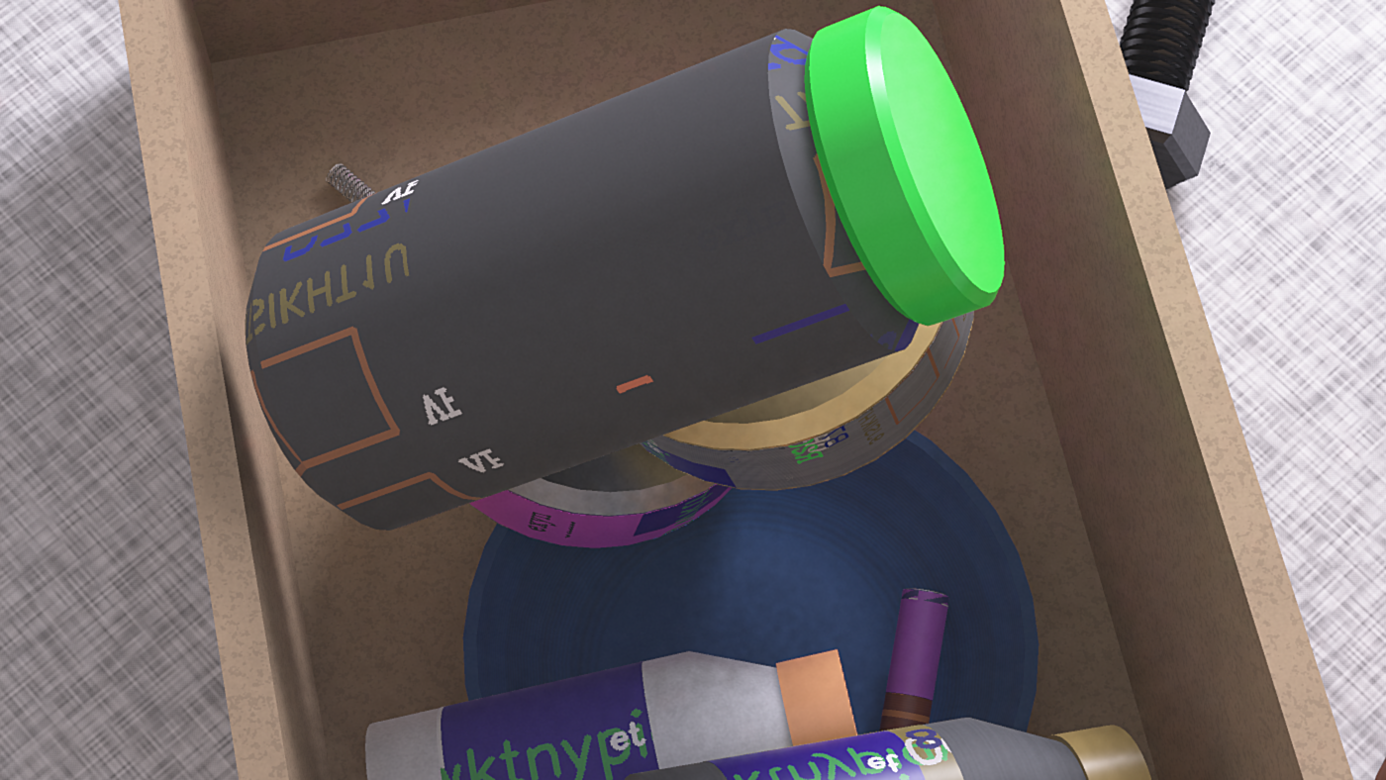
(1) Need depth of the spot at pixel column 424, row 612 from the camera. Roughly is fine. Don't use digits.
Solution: Six hundred seventy-one millimetres.
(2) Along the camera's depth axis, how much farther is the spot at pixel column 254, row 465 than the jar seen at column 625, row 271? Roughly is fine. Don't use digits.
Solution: Eighty-six millimetres.
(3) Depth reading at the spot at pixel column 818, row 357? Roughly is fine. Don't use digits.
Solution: Five hundred twenty-seven millimetres.
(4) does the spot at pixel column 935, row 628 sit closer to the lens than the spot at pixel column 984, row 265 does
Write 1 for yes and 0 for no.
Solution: 0
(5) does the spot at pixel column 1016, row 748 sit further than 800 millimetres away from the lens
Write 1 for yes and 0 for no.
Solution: 0
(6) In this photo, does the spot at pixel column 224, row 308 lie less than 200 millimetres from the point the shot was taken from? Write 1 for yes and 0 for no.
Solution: 0
